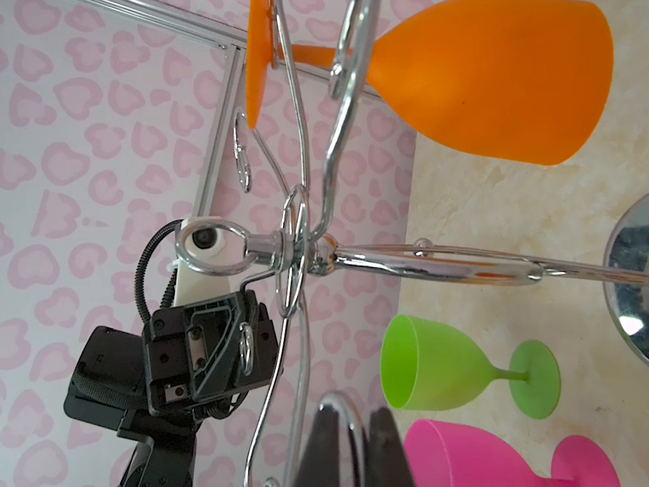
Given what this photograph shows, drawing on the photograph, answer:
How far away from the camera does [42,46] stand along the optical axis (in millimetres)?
740

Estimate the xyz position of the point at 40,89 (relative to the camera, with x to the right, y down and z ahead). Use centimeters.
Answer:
(-49.3, -25.6, 73.9)

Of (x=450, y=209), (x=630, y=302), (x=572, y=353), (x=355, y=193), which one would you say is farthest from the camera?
(x=355, y=193)

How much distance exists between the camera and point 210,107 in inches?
31.98

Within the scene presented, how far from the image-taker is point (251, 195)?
829 millimetres

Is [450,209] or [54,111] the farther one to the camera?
[54,111]

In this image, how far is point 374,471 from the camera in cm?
7.8

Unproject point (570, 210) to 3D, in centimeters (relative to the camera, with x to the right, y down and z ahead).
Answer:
(26.9, -3.5, 44.3)

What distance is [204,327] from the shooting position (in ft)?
1.108

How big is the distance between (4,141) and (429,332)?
2.464ft

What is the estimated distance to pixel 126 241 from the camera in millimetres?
767

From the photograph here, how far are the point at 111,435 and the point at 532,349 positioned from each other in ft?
2.188

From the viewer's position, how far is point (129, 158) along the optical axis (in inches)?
30.43

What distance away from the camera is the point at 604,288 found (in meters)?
0.388

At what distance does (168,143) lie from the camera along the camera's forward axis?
2.596 ft

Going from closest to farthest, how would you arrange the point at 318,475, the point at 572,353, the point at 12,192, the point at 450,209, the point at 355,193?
the point at 318,475
the point at 572,353
the point at 450,209
the point at 12,192
the point at 355,193

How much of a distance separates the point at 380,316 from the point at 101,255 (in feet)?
1.743

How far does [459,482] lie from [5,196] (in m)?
0.781

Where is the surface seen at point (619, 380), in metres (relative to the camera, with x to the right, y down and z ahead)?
(0.260, 0.111, 0.369)

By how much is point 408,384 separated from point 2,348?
65.4 cm

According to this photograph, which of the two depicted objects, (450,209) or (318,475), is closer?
(318,475)

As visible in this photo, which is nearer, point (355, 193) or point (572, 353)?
point (572, 353)

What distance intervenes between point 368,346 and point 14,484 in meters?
0.604
